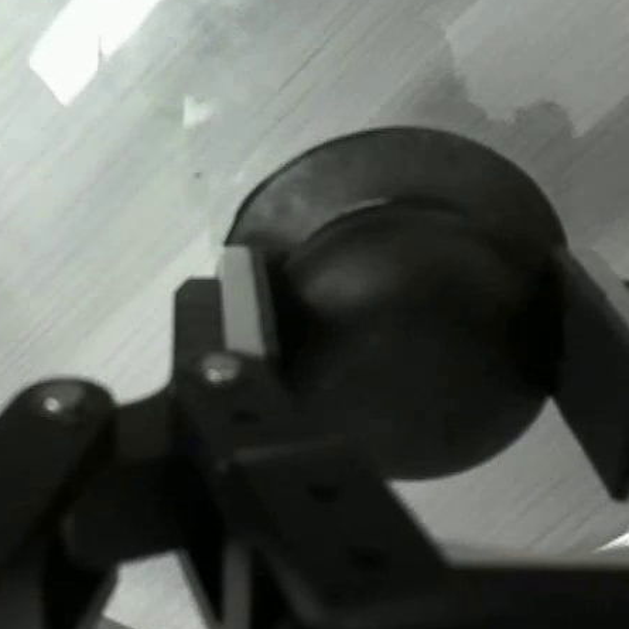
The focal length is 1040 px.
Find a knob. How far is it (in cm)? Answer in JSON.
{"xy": [416, 351], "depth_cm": 15.3}
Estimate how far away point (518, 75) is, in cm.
25.2
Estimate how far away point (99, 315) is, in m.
0.271
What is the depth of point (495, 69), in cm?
25.2
